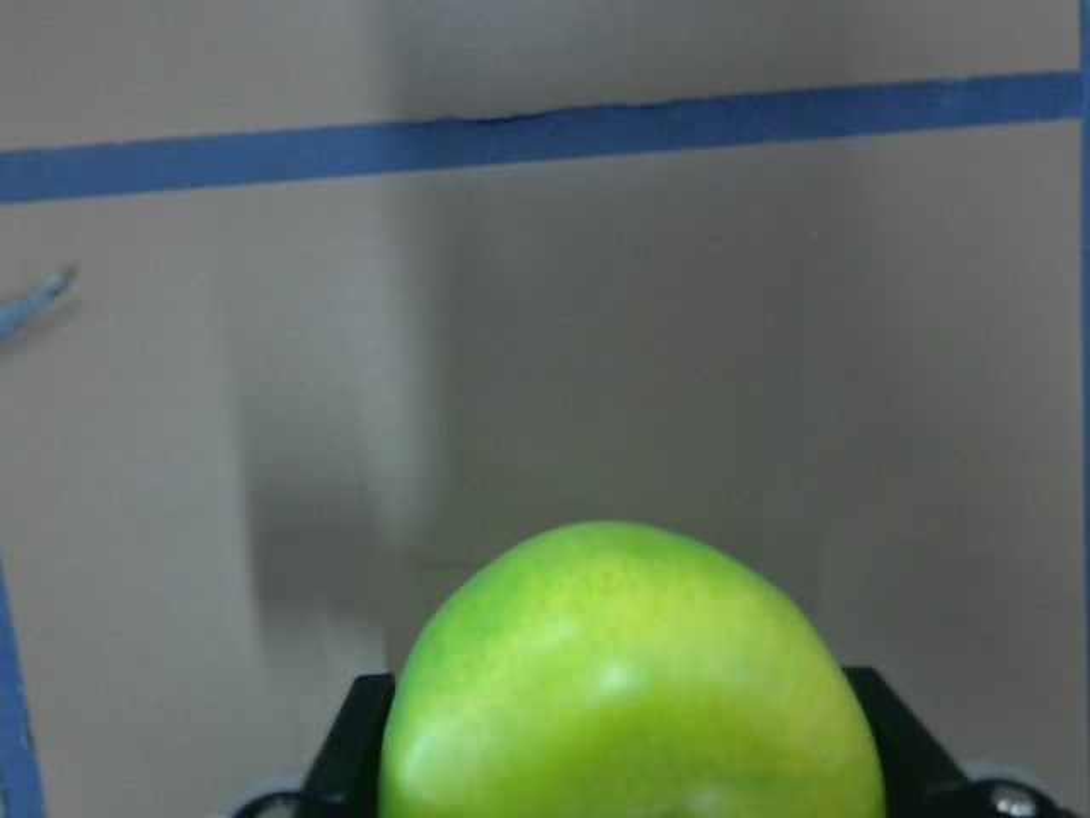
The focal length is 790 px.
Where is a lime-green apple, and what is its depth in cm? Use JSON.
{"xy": [615, 672], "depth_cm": 10.5}
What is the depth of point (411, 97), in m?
0.15
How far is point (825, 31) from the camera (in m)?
0.16
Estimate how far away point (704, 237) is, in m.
0.16
